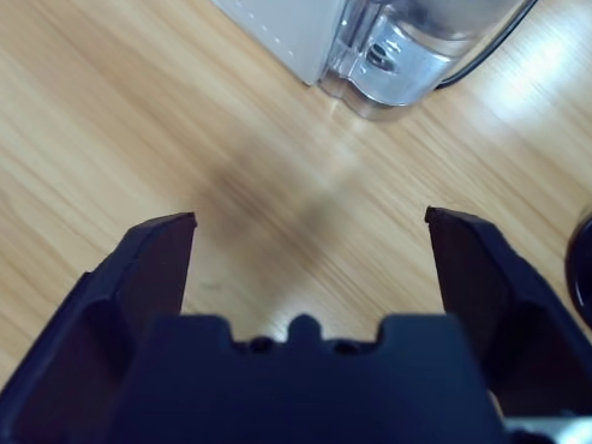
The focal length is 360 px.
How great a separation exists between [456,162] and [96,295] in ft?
0.86

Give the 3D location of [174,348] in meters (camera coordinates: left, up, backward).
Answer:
(0.019, -0.019, -0.054)

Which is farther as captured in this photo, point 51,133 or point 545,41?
point 545,41

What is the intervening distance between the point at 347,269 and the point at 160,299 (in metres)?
0.17

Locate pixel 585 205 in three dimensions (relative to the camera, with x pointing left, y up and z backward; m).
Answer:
(-0.232, 0.013, -0.280)

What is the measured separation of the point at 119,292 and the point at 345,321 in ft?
0.62

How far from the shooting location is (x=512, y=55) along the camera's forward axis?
0.959ft

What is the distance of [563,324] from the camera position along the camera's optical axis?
0.07 meters

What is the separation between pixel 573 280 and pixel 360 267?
16.6cm

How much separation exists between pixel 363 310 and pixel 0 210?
9.51 inches

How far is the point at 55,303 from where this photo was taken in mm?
220

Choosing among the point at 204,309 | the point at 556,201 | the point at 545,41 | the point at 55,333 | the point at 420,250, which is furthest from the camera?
the point at 545,41

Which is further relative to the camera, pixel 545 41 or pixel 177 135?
pixel 545 41

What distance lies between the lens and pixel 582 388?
5.9 cm

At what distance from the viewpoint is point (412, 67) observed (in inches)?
8.06

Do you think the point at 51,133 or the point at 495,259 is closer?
the point at 495,259

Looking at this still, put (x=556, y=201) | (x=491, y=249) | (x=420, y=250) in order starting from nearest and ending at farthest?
(x=491, y=249), (x=420, y=250), (x=556, y=201)

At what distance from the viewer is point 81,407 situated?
68 millimetres

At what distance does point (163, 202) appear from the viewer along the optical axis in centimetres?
23.8

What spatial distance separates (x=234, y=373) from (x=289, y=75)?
0.25 m

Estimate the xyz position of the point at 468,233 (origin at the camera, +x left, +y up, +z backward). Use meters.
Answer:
(-0.048, -0.003, -0.097)

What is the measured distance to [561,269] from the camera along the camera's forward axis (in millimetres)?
269

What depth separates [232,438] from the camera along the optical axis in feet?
0.14
